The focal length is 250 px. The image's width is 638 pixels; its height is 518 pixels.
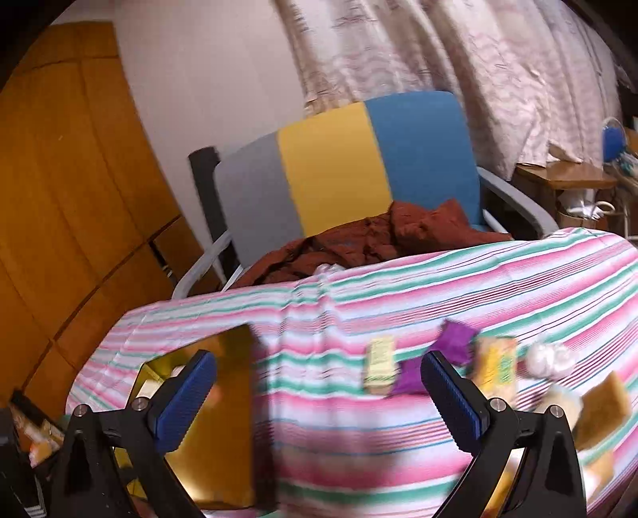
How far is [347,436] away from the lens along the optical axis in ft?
0.73

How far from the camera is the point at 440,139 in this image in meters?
0.72

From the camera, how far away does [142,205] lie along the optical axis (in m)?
1.09

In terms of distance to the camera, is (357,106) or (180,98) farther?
(180,98)

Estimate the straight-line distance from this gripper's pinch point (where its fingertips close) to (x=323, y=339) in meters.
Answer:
0.22

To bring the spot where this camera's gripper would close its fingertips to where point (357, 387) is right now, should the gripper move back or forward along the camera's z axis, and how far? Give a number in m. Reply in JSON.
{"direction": "forward", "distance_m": 0.147}

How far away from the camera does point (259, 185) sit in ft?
3.20

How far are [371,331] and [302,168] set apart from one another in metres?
0.77

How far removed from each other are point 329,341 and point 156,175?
5.035 feet

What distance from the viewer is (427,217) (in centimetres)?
47.8

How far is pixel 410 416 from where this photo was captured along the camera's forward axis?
8.84 inches

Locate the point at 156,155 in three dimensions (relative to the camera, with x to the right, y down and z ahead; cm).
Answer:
(-104.0, -79.7, 118.4)

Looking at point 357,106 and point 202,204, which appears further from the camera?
point 202,204

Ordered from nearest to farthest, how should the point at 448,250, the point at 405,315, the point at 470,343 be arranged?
the point at 470,343 → the point at 405,315 → the point at 448,250

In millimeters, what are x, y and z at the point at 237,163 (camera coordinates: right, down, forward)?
(-358, -519, 972)

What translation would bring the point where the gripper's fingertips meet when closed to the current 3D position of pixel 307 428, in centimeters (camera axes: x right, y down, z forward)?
(-1.3, 13.7, 11.8)

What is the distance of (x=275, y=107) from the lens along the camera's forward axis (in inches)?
38.41

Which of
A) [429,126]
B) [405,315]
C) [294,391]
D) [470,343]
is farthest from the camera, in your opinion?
[429,126]

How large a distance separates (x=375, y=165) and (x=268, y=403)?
0.84 meters

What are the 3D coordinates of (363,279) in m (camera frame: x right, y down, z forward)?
(0.084, 0.001, 0.447)

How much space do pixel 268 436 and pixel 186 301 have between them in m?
0.54

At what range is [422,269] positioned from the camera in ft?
1.34

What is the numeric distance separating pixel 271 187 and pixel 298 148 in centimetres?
20.0

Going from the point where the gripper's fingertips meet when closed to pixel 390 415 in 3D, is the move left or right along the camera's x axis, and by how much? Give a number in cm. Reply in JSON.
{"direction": "right", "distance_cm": 8.0}

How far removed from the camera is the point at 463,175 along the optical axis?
0.74m

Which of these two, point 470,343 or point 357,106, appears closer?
point 470,343

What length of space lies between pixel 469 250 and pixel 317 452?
0.41m
